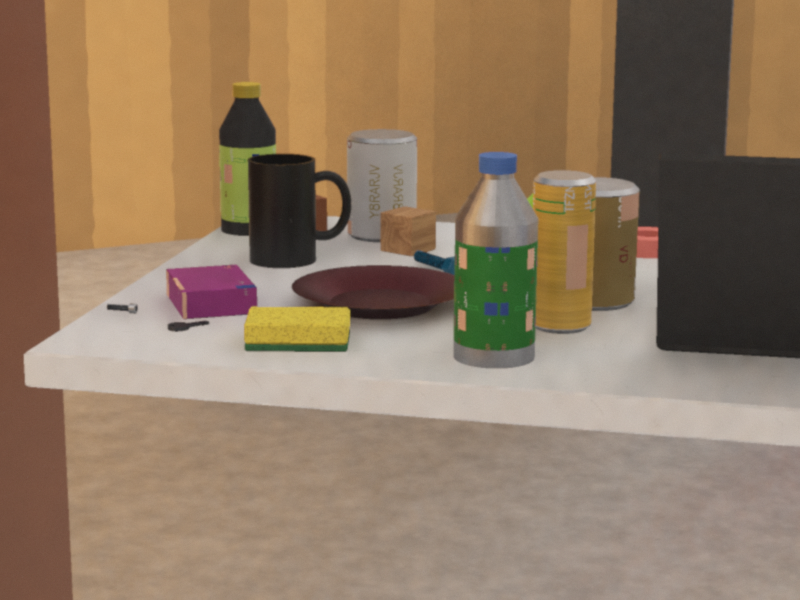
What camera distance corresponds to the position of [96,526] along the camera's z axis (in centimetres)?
307.6

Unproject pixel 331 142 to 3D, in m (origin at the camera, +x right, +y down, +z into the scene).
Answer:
(-0.219, -0.504, 5.474)

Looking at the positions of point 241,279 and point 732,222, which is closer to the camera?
point 732,222

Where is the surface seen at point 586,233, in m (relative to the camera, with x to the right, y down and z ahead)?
(0.158, -0.056, 1.449)

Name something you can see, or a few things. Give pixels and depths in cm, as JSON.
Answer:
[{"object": "bottle", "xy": [495, 270], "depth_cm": 134.9}, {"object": "sponge", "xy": [297, 329], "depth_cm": 140.7}]

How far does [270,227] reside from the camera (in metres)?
1.683

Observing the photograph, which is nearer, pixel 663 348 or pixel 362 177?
pixel 663 348

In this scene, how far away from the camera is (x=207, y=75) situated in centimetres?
523.5

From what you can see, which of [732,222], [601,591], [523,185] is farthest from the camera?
[523,185]

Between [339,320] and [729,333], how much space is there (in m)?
0.319

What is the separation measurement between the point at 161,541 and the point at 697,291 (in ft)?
5.994

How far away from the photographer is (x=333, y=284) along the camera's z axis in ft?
5.217

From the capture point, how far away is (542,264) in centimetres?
145.7

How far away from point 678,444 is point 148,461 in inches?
42.47

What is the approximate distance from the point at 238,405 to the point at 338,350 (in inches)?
93.06

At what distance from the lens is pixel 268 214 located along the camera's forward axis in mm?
1680

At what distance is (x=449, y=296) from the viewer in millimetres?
1537

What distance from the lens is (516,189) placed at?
53.37 inches
